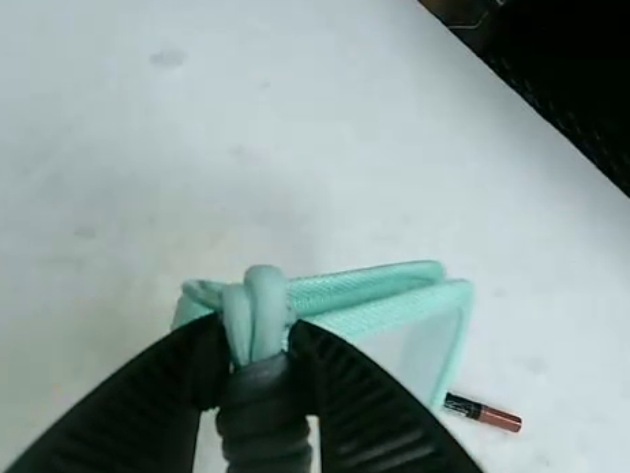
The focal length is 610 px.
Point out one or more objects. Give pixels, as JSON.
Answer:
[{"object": "mint pouch", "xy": [379, 304]}]

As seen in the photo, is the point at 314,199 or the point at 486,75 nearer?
the point at 314,199

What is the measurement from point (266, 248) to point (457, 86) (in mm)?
207

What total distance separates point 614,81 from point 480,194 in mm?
251

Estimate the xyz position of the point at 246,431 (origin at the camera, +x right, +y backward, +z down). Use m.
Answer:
(-0.014, -0.122, 0.039)

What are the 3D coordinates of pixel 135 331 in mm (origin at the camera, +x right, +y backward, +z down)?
(-97, -329, 52)

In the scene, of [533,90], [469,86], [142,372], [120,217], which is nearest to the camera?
[142,372]

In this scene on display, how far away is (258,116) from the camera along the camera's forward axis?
41.3 cm

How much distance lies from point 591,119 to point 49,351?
0.539m

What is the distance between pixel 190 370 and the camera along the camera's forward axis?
0.114 metres

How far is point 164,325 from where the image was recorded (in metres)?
0.334

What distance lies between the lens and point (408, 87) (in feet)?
1.497

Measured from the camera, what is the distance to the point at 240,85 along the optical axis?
1.381 ft

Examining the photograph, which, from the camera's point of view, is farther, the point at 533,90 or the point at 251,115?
the point at 533,90

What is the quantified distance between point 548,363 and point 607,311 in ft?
0.203

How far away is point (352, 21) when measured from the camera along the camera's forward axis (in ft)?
1.553

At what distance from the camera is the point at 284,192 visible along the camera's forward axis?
1.284ft

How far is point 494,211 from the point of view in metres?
0.426
